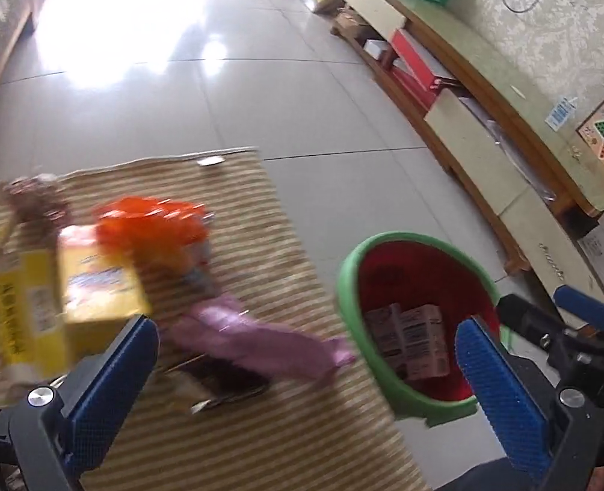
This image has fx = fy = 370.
Pixel <105, 42> — depth?
=> The distance between the lens and pixel <105, 42> is 121.9 centimetres.
depth of pixel <273, 88>
=> In this image, the depth of pixel <273, 88> is roughly 130.1 centimetres.
please estimate depth for pixel <420, 140>
=> The photo places pixel <420, 140> at a depth of 138.2 centimetres.
depth of pixel <328, 145>
=> The range from the camera to pixel <328, 145> is 119.9 centimetres.
how far past pixel <406, 350> is pixel <492, 189>, depth-wise
=> Seen from the camera, pixel <492, 189> lies further off than pixel <406, 350> by about 58.9 centimetres.
Camera-to-pixel <536, 158> range?
=> From the viewpoint of this photo, pixel <536, 158> is 94.0 centimetres away.
Measure pixel <273, 88> to pixel <328, 145>, straight line.
=> From pixel <273, 88> to pixel <328, 145> it is 33.8 centimetres.
